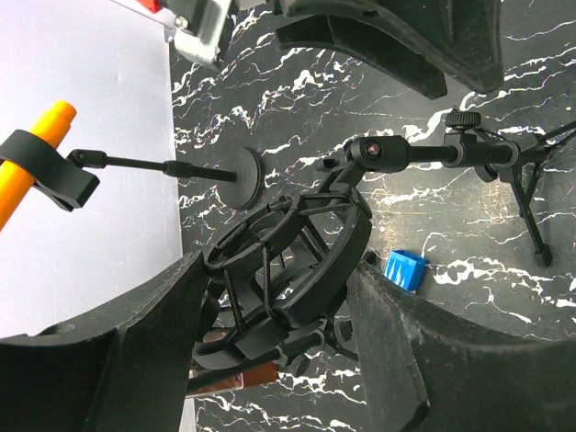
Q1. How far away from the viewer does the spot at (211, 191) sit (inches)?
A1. Roughly 27.0 inches

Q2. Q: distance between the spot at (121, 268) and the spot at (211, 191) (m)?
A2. Roughly 0.217 meters

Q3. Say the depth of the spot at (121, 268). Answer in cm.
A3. Roughly 65.0 centimeters

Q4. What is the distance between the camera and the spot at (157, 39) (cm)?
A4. Roughly 80.0 centimeters

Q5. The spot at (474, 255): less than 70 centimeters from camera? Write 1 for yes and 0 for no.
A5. 1

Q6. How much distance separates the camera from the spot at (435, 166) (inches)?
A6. Roughly 16.4 inches

